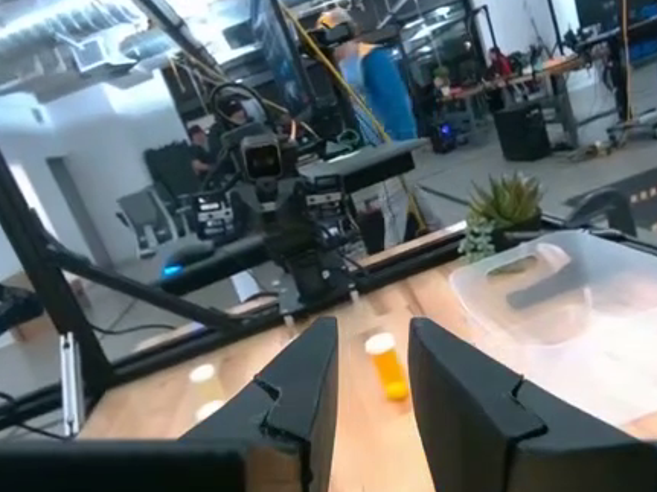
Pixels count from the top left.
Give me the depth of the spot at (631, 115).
434.5 cm.

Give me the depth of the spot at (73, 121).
473.7 cm.

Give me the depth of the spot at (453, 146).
516.5 cm.

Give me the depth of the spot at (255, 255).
115.1 cm.

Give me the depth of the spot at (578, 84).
442.2 cm.

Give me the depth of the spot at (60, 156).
475.2 cm.

